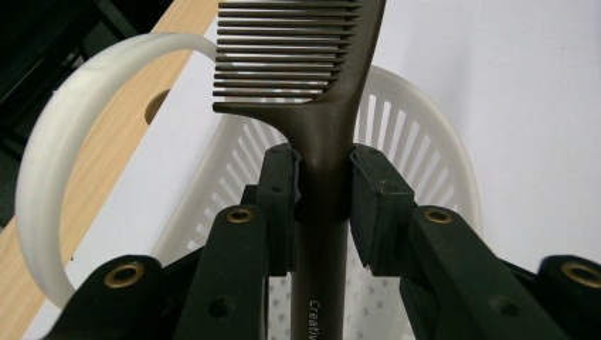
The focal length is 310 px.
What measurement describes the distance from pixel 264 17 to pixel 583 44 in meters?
0.260

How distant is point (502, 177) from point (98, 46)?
1.730m

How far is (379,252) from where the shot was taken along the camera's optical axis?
84 millimetres

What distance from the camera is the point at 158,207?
218mm

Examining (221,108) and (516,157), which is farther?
(516,157)

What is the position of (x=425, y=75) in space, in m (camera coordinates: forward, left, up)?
(0.236, -0.096, 0.073)

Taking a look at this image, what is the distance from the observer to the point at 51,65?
0.802 metres

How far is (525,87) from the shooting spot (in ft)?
0.711

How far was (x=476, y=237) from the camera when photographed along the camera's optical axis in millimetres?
67

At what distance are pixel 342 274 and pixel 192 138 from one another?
0.178m

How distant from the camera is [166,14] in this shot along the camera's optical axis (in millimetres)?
359

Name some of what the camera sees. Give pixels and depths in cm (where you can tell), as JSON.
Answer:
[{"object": "basket", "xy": [417, 142]}, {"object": "white curved hairband", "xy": [64, 142], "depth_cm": 6.0}, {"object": "comb", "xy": [312, 106], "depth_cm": 9.5}]

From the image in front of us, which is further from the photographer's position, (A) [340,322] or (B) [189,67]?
(B) [189,67]

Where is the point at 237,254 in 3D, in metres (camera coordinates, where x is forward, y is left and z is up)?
(0.062, 0.013, -0.017)

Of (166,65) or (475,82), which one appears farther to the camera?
(166,65)

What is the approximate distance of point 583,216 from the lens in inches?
6.75

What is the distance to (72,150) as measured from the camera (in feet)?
0.202
